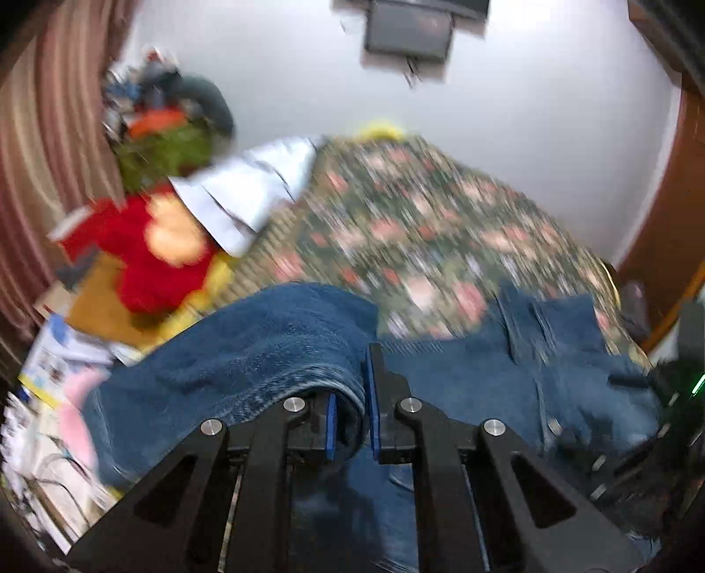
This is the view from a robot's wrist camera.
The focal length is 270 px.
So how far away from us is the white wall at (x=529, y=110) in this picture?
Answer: Its depth is about 103.8 centimeters.
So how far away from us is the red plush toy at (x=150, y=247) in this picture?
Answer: Its depth is about 33.9 centimeters.
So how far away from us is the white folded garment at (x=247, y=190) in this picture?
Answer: Its depth is about 49.5 centimeters.
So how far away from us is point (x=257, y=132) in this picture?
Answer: Its depth is about 131.2 centimeters.
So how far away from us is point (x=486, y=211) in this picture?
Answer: Its depth is about 58.5 centimeters.
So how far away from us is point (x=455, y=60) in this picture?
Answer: Its depth is about 94.7 centimeters.
